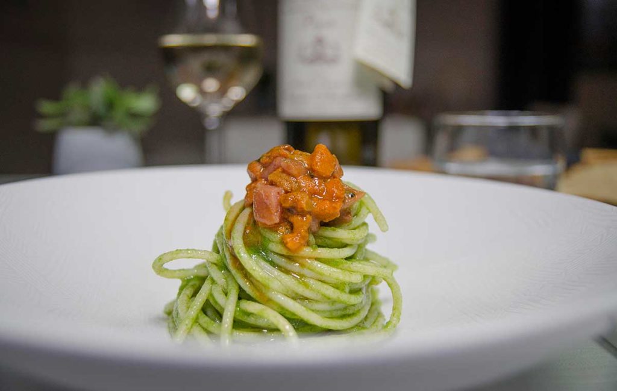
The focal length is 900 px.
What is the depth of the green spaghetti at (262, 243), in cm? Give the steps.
Endpoints: (152, 267), (396, 267)
True size ≈ 11.7 cm
Size in the image = 396 - 152 = 244 px
Depth = focal length × true size / size in the image = 900 × 11.7 / 244 = 43.2 cm
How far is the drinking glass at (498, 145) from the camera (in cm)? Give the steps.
Endpoints: (433, 138), (565, 153)
True size ≈ 9.8 cm
Size in the image = √((565 - 433)² + (153 - 138)²) = 133 px
Depth = focal length × true size / size in the image = 900 × 9.8 / 133 = 66.3 cm
